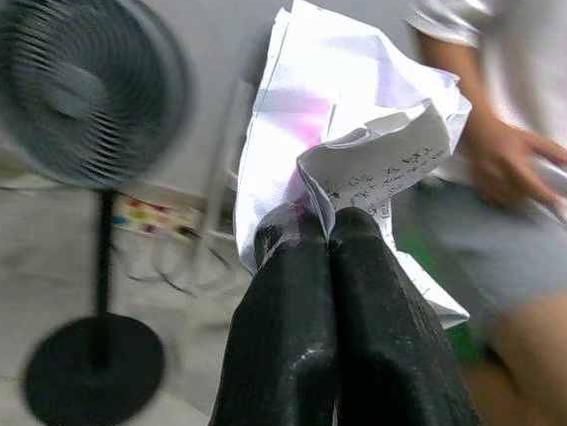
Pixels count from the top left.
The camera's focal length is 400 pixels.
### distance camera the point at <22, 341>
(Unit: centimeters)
Seen from the camera, the point at <22, 341> lies at a depth of 90.2 centimeters.

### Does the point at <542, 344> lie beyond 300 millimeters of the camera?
yes

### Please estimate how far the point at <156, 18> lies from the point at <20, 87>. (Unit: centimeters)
The distance of the point at <156, 18> from the point at <20, 87> is about 19.4 centimeters.

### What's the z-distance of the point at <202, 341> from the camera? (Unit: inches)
The distance from the camera to the point at <202, 341> is 40.0 inches.

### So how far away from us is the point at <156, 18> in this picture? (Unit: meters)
Seen from the camera, the point at <156, 18> lies at a depth of 0.492 meters.

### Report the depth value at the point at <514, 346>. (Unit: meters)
In camera coordinates, the point at <514, 346> has a depth of 0.468 meters.

